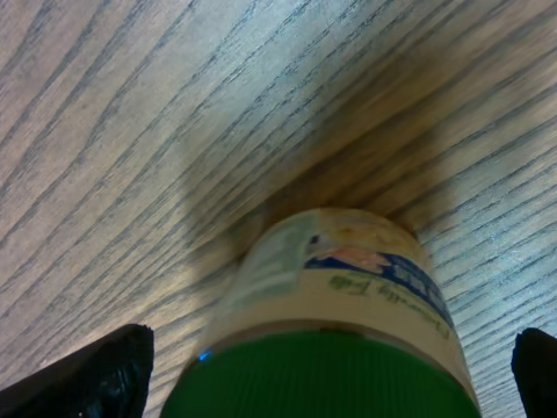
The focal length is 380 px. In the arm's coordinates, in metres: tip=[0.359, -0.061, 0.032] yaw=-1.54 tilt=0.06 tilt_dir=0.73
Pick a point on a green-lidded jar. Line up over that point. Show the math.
Green-lidded jar: at (330, 344)
Spot straight below the gripper: (340, 265)
Gap right in the image ~ 0.000 m
Gap up in the image ~ 0.020 m (measured in the arm's xy plane; from this camera angle, the point appears below the landing spot)
Image right, in the arm's axes = (cos(yaw), sin(yaw)) = (cos(-1.54), sin(-1.54)) = (0.031, -1.000)
Image up, in the arm's axes = (-sin(yaw), cos(yaw)) = (1.000, 0.031)
Move = gap right * image right + gap up * image up = 0.000 * (0.031, -1.000) + 0.020 * (1.000, 0.031) = (0.020, 0.001) m
Target = tip + move = (0.359, -0.061) + (0.020, 0.001) = (0.379, -0.060) m
Distance to move = sqrt(0.020**2 + 0.001**2) = 0.02002 m
Lined up to begin with (within 0.02 m)? 0.02002 >= 0.02, so no
